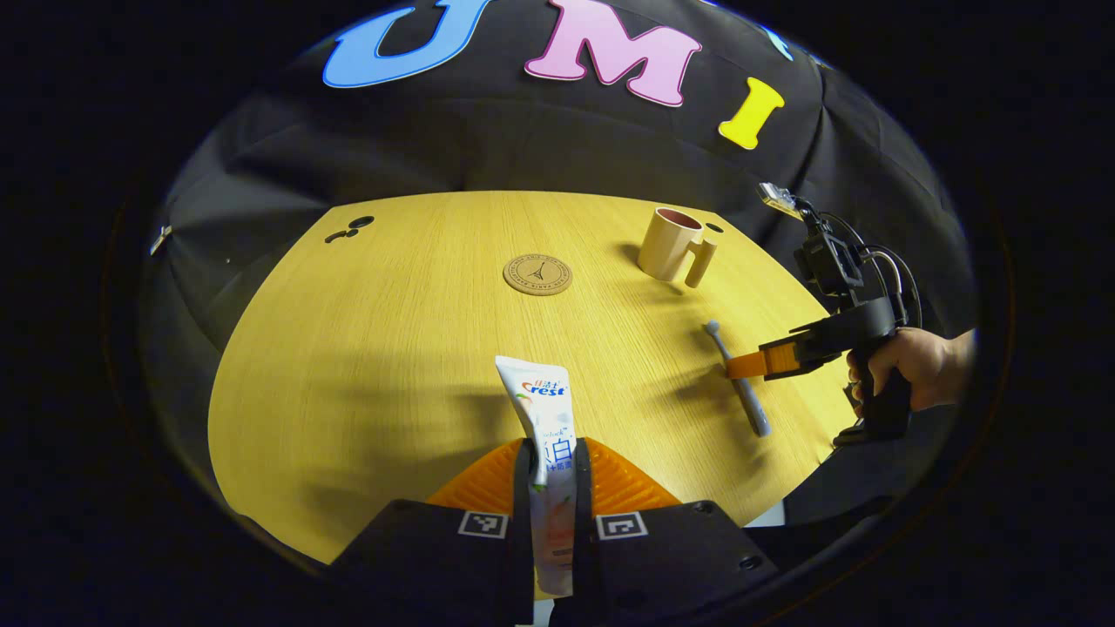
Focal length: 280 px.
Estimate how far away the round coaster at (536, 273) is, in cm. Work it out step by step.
Physical span ≈ 8.9 cm
Edges: (503, 274), (571, 274)
Apparent span = 571 − 503 = 68 px
Depth = focal length × physical span / apparent span = 280 × 8.9 / 68 = 36.6 cm
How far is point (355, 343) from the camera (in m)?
0.240
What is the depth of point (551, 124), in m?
0.404
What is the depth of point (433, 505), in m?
0.065
